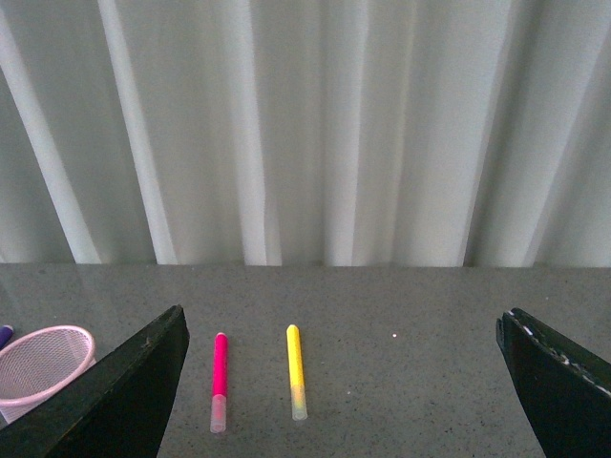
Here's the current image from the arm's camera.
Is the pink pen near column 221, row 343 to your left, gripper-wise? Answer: yes
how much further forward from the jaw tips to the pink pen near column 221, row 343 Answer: Estimated 26.6 centimeters.
